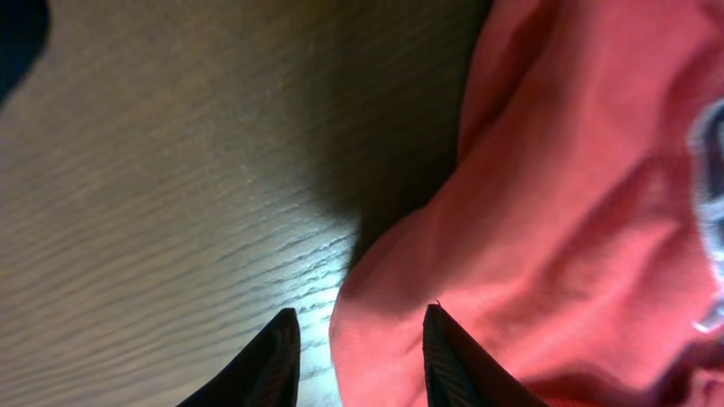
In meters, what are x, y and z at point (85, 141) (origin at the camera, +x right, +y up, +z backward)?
(-0.102, 0.022, -0.136)

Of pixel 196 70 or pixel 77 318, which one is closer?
pixel 196 70

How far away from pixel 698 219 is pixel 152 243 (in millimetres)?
186

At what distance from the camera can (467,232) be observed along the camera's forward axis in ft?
0.354

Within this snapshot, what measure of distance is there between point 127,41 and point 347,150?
0.281ft

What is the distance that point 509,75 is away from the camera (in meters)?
0.108

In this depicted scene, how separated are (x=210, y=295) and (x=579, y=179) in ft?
0.444

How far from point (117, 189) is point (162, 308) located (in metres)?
0.050

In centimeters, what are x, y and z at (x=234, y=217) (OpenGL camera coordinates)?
(-4.6, -0.6, -13.6)

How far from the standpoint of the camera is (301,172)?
0.129 m

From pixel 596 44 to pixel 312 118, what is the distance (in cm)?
8.6

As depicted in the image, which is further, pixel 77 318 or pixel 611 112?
pixel 77 318

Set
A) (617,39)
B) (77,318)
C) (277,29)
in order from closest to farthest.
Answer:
(617,39) → (277,29) → (77,318)

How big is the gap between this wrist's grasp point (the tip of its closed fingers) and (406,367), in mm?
41

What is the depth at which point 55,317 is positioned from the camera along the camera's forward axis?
154mm

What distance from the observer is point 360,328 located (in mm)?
116

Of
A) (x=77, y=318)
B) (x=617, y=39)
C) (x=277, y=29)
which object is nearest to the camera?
(x=617, y=39)

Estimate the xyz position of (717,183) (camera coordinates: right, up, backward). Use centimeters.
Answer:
(10.7, 0.5, -10.9)

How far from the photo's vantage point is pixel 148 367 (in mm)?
155

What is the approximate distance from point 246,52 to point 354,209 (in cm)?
6.5

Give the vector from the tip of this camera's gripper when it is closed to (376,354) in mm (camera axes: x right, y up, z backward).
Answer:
(6, -16, -27)

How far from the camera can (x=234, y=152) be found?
5.13 inches

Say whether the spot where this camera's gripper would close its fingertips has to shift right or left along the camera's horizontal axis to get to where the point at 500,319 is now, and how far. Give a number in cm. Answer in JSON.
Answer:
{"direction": "right", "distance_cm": 4.6}

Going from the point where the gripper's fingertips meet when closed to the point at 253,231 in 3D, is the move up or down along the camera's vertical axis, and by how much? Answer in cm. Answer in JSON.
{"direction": "up", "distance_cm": 2.4}

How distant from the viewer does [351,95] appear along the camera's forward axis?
12.2 centimetres

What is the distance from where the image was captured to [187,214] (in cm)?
13.7
